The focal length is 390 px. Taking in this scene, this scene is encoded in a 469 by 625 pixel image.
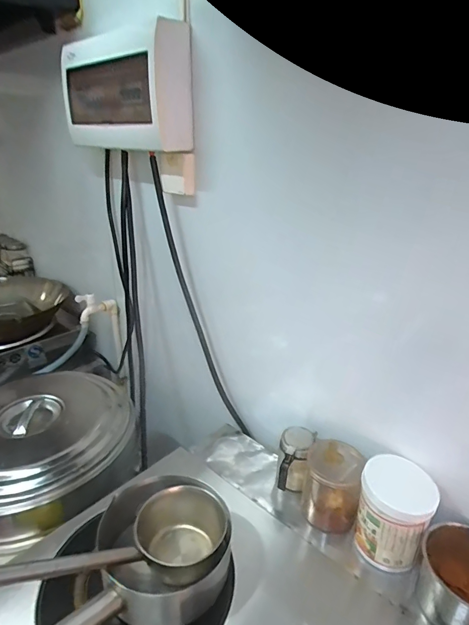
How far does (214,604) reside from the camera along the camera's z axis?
602 millimetres

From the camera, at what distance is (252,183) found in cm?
86.8

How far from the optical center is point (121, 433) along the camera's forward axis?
34.34 inches

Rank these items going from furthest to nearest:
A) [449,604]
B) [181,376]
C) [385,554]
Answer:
[181,376], [385,554], [449,604]

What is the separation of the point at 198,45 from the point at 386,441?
0.994 metres

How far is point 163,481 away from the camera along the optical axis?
0.700 meters

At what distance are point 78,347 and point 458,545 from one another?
103.6cm

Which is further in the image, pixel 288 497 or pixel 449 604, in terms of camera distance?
pixel 288 497

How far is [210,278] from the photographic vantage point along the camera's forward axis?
950 mm

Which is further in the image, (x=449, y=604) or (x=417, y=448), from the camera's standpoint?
(x=417, y=448)

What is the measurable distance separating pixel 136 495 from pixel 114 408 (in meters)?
0.280

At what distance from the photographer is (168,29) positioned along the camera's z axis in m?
0.632

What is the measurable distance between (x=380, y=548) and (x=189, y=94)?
2.774 ft

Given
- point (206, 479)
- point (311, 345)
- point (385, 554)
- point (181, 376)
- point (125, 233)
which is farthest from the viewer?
point (181, 376)

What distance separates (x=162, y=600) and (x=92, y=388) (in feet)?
1.941

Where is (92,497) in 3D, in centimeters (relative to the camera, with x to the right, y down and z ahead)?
(-29.1, 37.9, 80.1)

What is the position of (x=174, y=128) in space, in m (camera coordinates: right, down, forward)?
(-0.111, -0.337, 0.719)

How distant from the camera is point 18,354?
1181 millimetres

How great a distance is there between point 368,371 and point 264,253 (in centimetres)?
43.7

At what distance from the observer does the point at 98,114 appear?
763mm

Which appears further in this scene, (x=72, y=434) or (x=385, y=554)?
(x=72, y=434)

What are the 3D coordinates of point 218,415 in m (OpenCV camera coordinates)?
(-0.051, 0.326, 1.240)

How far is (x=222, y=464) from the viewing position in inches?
32.79
